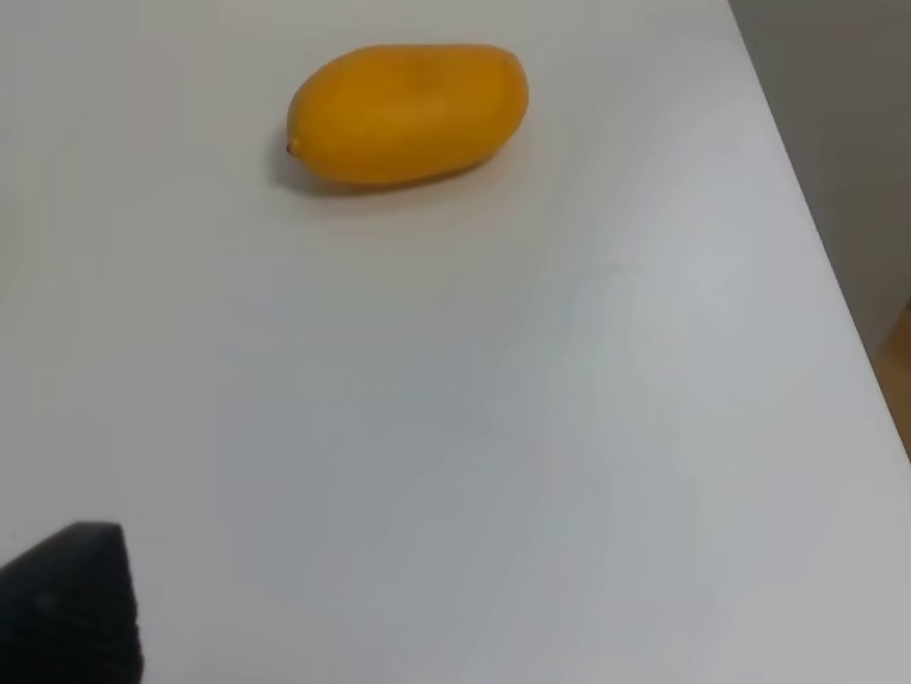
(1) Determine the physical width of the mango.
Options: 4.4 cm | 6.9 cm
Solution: 6.9 cm
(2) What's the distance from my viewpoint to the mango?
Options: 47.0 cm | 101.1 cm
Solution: 47.0 cm
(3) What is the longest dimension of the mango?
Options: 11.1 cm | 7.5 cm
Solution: 11.1 cm
